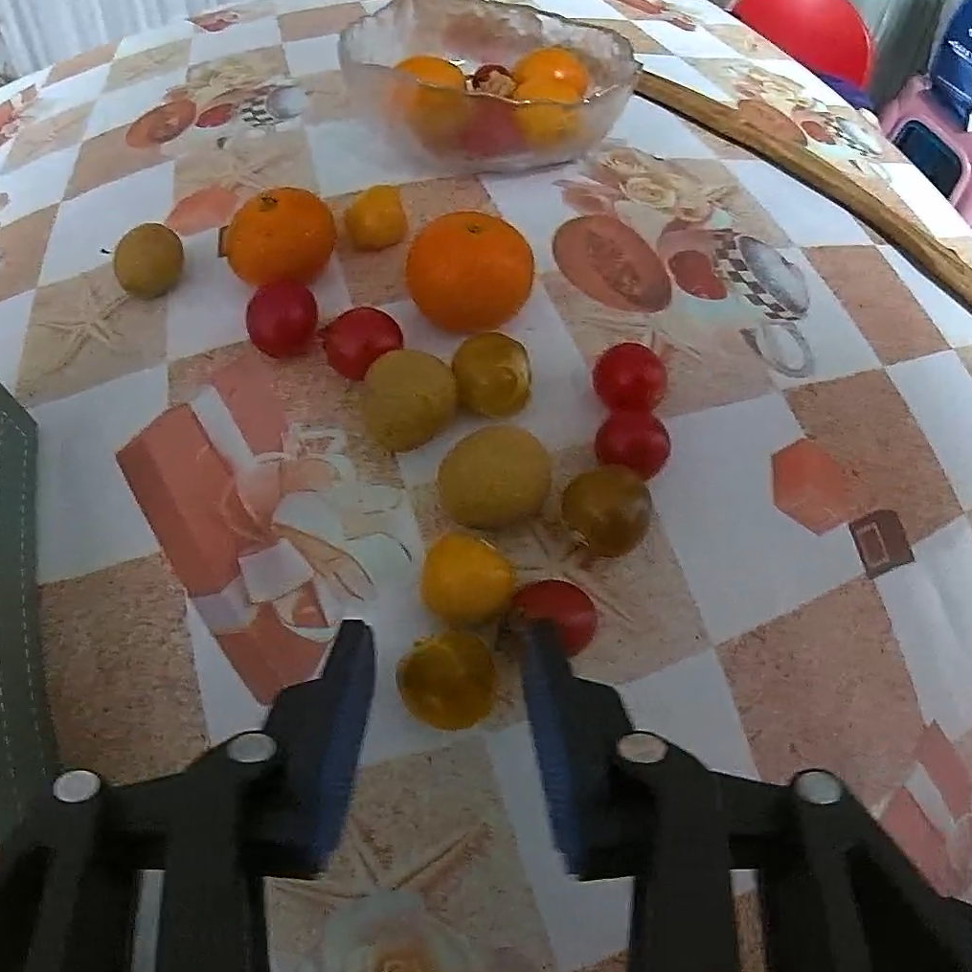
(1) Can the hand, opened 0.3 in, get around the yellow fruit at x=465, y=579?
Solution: No.
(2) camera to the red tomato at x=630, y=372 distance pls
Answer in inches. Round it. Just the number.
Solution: 6
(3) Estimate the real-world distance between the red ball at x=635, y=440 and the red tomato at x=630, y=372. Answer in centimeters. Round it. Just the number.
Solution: 2
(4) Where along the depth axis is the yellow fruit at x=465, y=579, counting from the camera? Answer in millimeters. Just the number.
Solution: 129
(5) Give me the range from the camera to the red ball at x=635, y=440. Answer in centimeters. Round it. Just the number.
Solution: 15
